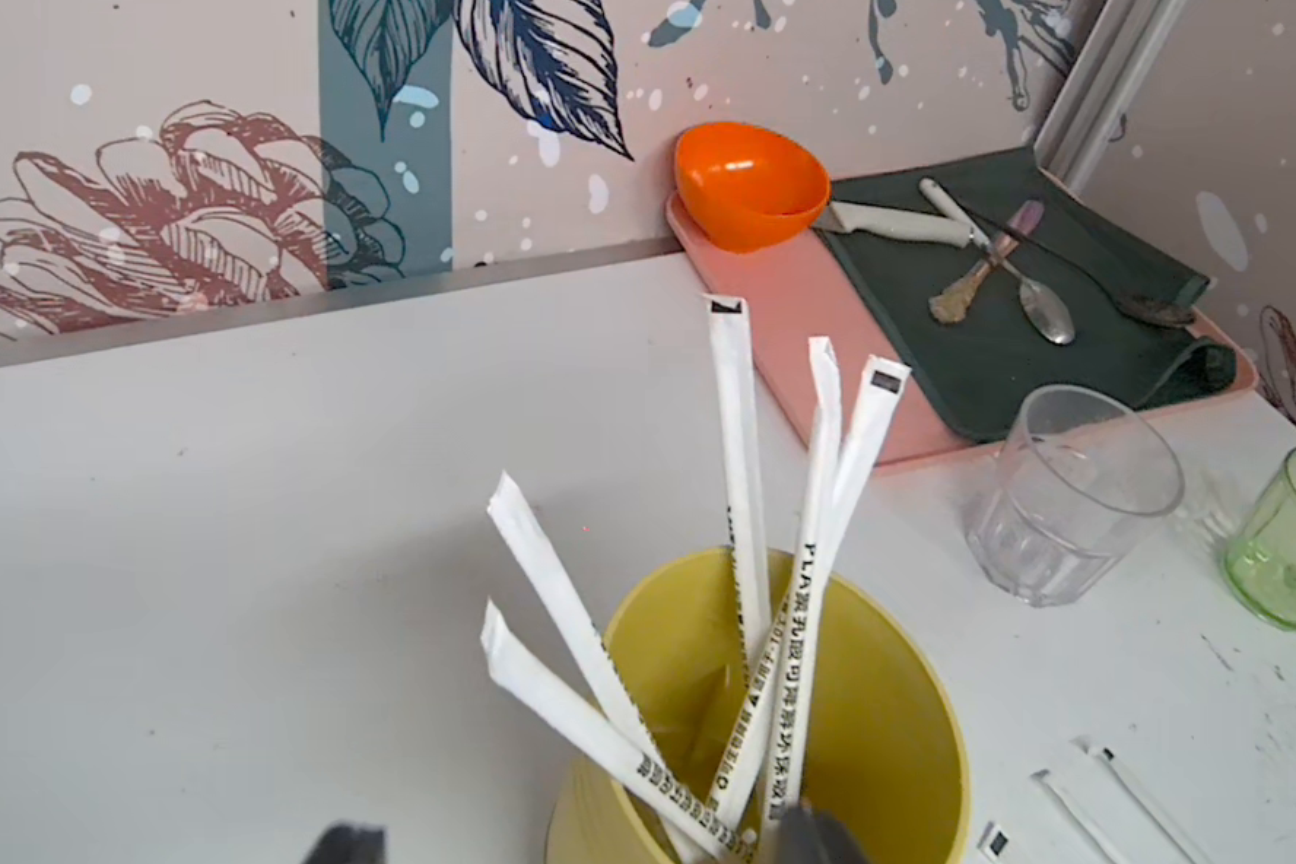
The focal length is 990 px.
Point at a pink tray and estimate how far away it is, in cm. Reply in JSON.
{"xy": [800, 297], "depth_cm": 70.1}
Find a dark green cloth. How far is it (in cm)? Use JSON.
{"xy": [975, 364], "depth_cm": 67.6}
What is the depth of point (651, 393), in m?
0.609
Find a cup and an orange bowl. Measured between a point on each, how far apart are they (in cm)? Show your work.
Cup: pixel (1092, 437), depth ~ 54.7 cm
Orange bowl: pixel (771, 187), depth ~ 73.5 cm
Offset across the image ~ 20.7 cm
Depth offset = 73.5 - 54.7 = 18.8 cm
Straight-line distance = sqrt(offset across the image**2 + depth offset**2) = sqrt(20.7**2 + 18.8**2) = 28.0 cm
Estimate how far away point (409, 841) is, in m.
0.400
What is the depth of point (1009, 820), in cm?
45.0
